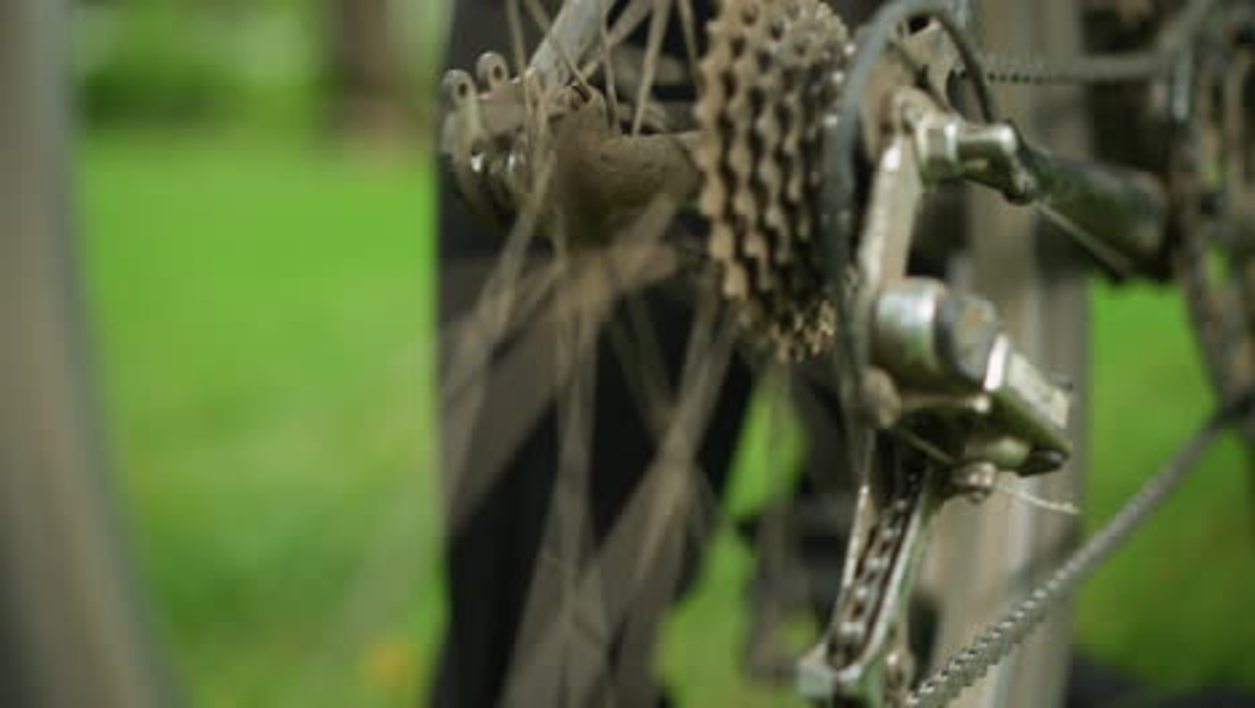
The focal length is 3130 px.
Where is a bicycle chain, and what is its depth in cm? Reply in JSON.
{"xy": [872, 572], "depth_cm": 83.8}
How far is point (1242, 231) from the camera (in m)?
1.13
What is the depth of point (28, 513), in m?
0.76
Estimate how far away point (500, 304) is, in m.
0.99
